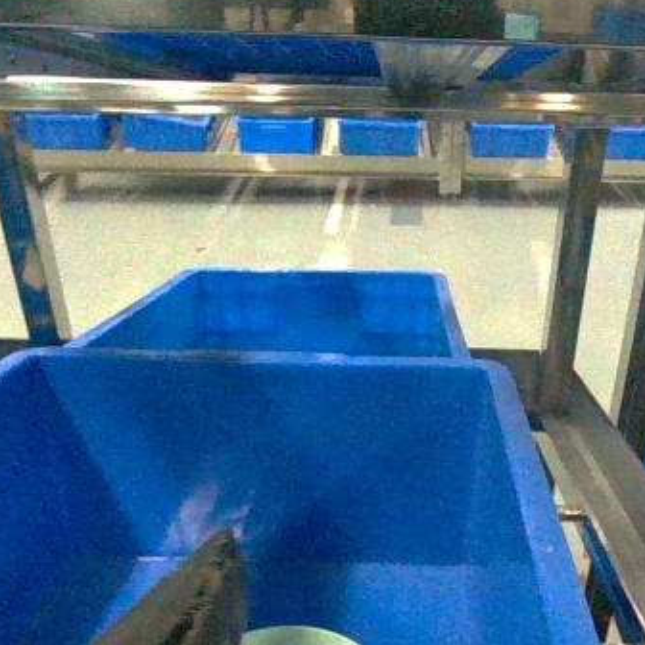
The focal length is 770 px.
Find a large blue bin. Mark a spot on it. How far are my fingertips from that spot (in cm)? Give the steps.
Where the fingertips would meet: pixel (494, 557), depth ≈ 10.1 cm
Large blue bin: pixel (394, 313), depth ≈ 99.1 cm
Ahead = object depth - fingertip depth = 99.1 - 10.1 = 89.0 cm
Right of the fingertips ≈ -5.0 cm
Down from the fingertips ≈ -11.3 cm
Total distance = √(ahead² + right² + down²) = √(89.0² + (-5.0)² + (-11.3)²) = 89.9 cm
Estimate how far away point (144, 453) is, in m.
0.57
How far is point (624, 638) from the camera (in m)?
0.63
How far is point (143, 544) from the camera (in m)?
0.59
